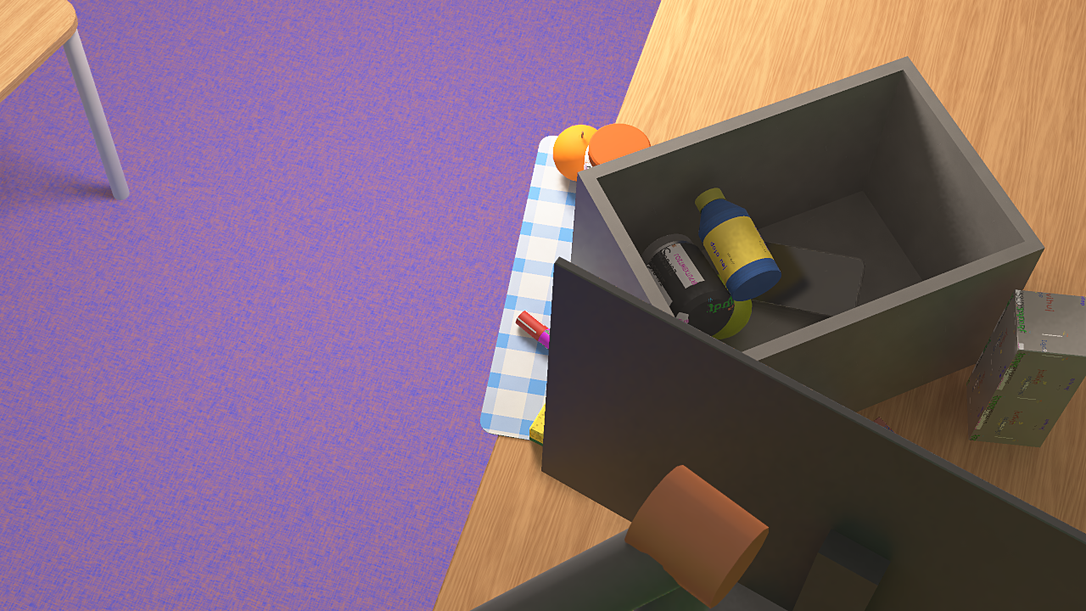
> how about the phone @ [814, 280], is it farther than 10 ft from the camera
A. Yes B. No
B
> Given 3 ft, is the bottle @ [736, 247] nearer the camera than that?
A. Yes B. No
B
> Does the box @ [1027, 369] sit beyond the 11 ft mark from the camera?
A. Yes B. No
B
